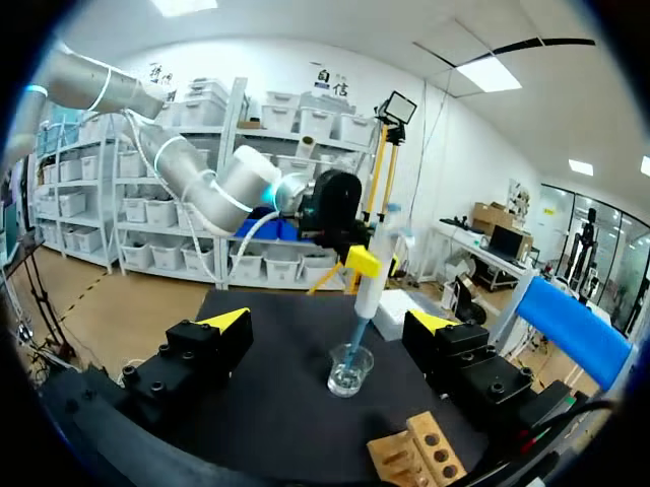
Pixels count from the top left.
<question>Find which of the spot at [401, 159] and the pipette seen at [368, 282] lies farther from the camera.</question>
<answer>the spot at [401, 159]</answer>
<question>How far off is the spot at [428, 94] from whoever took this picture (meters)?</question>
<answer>~2.09 meters</answer>
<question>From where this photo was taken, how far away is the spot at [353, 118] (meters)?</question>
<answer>~1.51 meters</answer>
